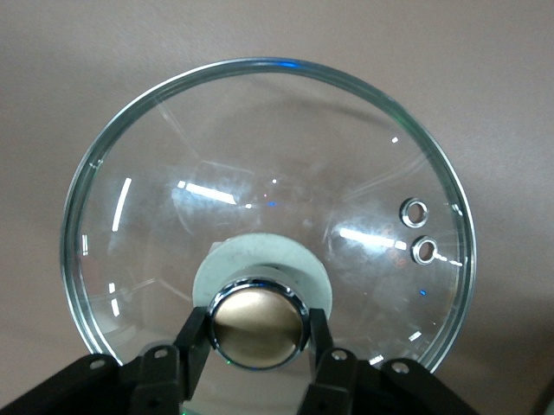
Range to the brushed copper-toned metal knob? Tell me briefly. In this image, the depth of the brushed copper-toned metal knob is roughly 5.7 inches.
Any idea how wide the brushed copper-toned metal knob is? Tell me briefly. The brushed copper-toned metal knob is roughly 1.7 inches across.
